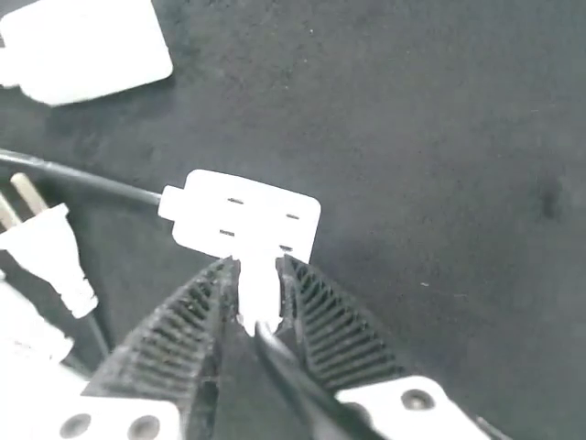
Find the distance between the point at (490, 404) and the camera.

19.2 cm.

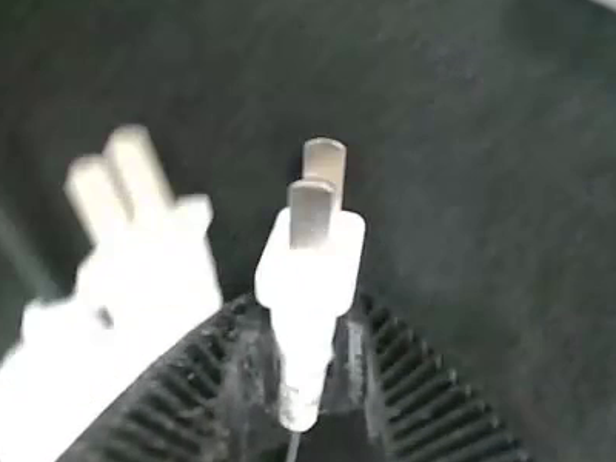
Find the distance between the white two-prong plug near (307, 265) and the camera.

11.5 cm.

